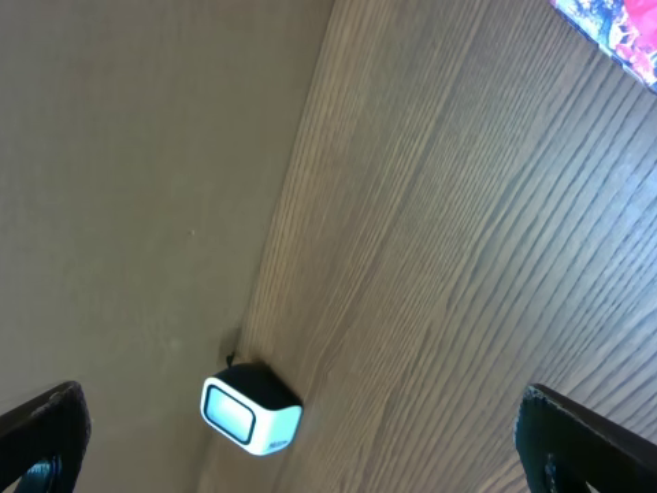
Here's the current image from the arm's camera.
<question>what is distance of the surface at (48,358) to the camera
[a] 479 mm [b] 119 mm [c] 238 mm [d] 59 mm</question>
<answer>a</answer>
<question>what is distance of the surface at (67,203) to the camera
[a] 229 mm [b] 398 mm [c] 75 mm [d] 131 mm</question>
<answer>b</answer>
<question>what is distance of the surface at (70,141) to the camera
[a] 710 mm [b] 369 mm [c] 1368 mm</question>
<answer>b</answer>
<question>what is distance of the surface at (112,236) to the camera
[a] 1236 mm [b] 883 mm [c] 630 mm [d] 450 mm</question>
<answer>d</answer>
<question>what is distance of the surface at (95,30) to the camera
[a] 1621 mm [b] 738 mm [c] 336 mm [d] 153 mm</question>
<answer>c</answer>
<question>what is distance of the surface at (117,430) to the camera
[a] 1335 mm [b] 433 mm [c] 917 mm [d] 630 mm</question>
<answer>d</answer>
